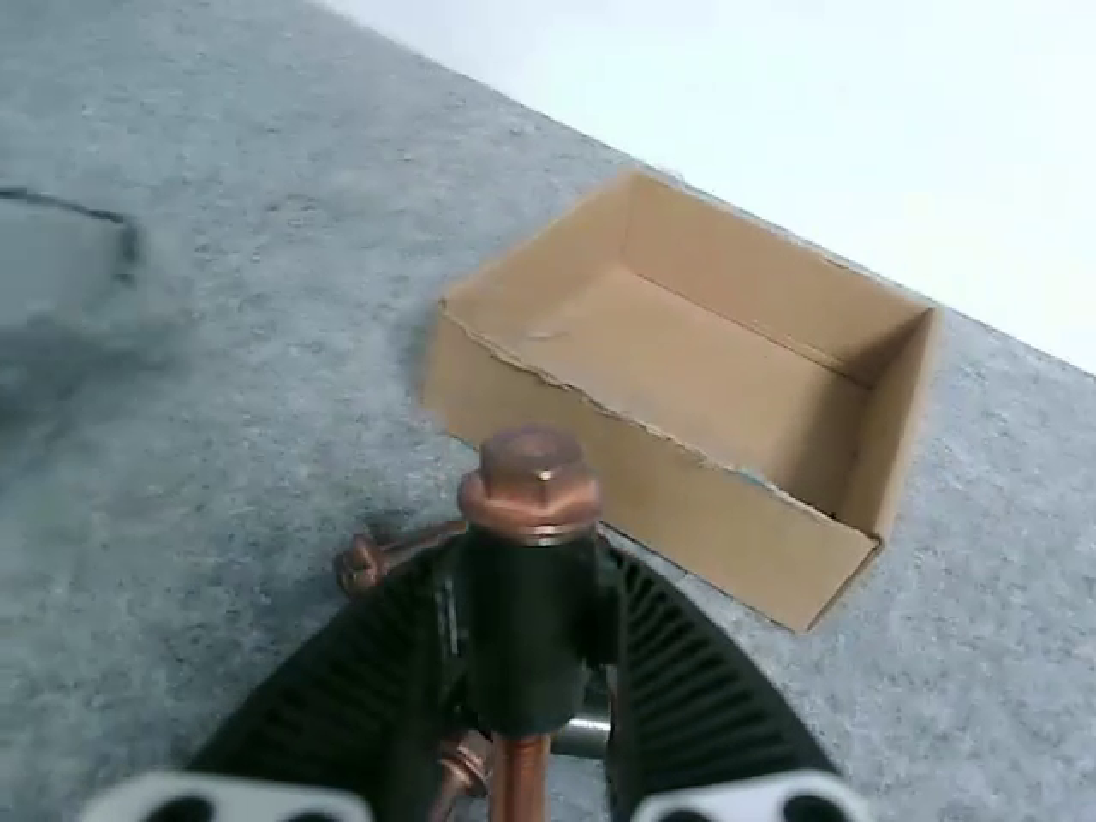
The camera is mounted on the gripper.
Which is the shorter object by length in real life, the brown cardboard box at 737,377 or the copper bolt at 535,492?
The copper bolt.
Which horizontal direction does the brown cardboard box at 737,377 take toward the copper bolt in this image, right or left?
Left.
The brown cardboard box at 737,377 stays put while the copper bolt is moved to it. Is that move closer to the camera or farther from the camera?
Farther.
